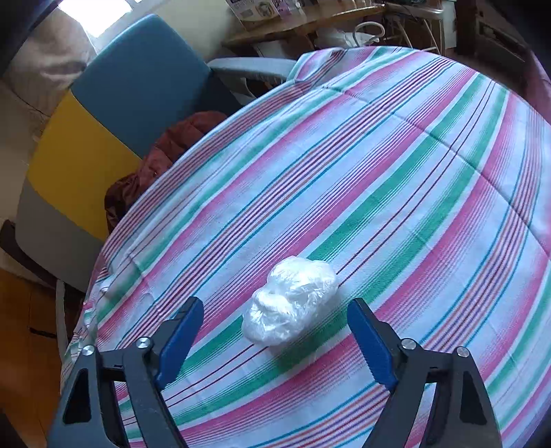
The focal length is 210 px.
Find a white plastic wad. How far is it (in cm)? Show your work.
Pixel: (291, 299)
Endpoints: (257, 344), (321, 260)
Apparent span = √((321 − 257)² + (344 − 260)²) = 106 px
Physical span ≈ 6.3 cm
Distance from the camera = focal length × physical span / apparent span = 210 × 6.3 / 106 = 12.5 cm
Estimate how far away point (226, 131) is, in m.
0.251
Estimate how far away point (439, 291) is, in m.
0.108
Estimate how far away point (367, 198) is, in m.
0.152
